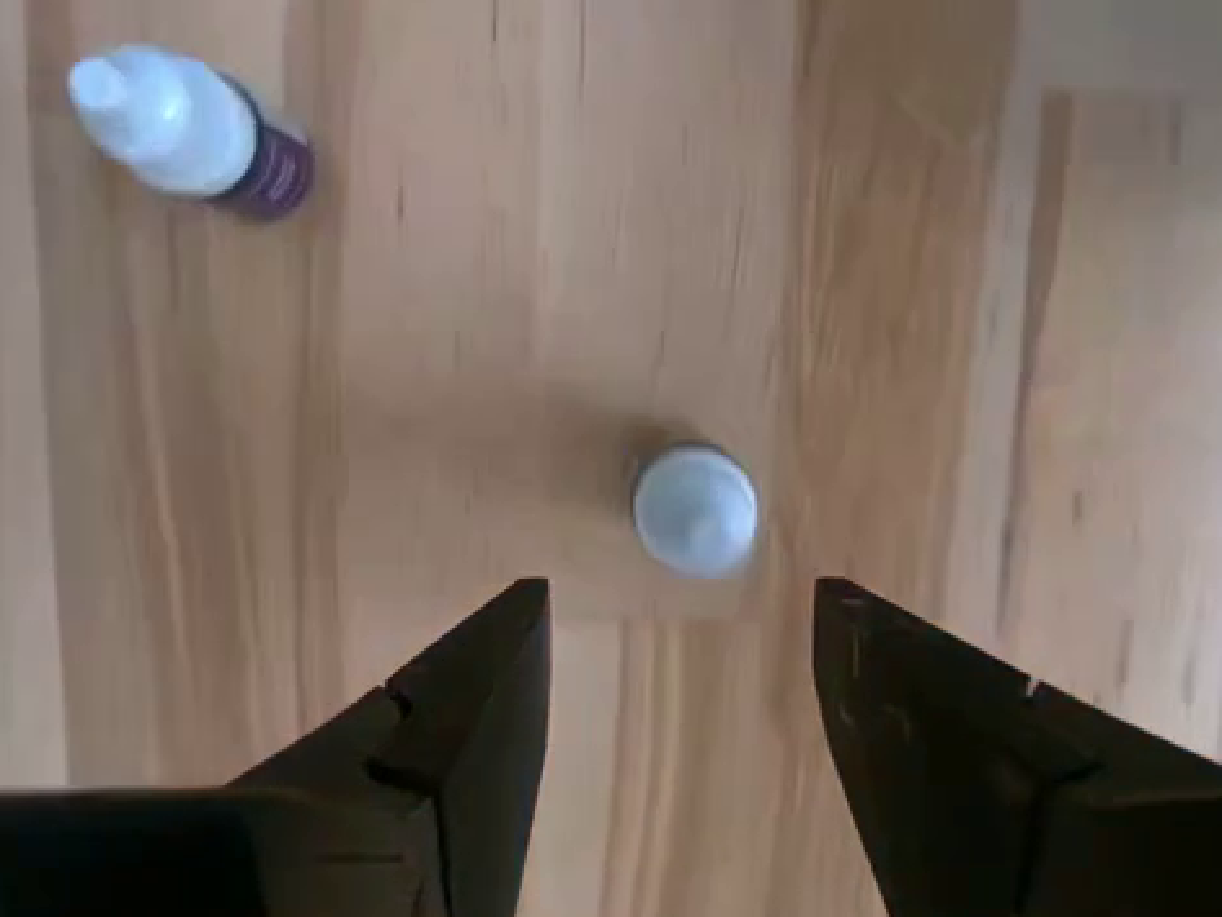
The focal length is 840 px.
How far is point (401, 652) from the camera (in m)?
0.157
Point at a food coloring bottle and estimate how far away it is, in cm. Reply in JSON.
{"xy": [693, 510], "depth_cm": 11.5}
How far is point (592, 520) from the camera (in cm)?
15.5
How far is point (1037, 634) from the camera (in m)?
0.159
